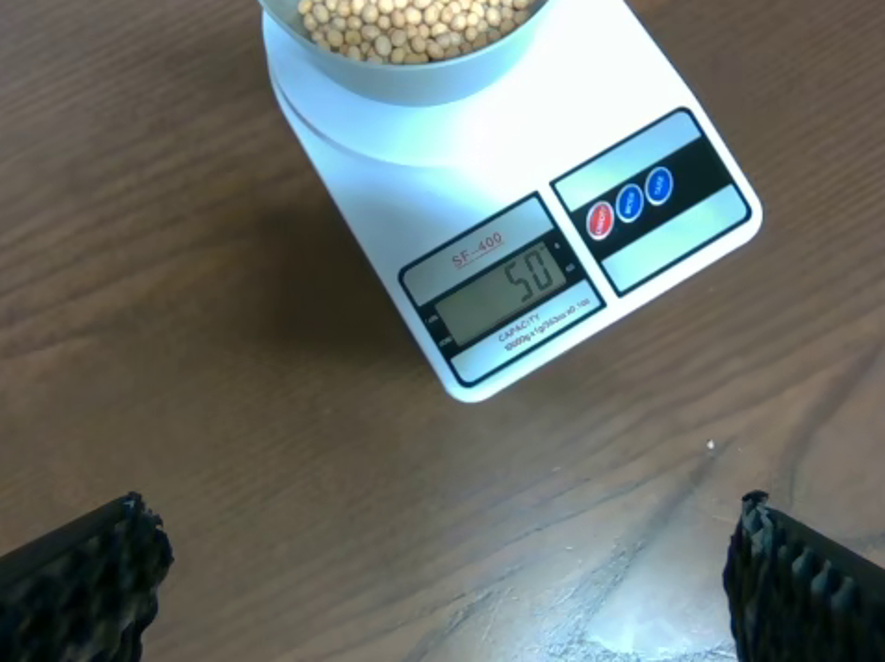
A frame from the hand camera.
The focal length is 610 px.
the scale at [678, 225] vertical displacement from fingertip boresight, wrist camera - up 0.2 centimetres
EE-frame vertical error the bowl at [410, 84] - up 5.7 centimetres
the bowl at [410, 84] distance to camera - 20.6 centimetres
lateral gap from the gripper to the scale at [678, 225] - right 9.4 centimetres
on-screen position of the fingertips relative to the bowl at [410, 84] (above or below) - below
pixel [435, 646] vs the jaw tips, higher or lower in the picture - lower
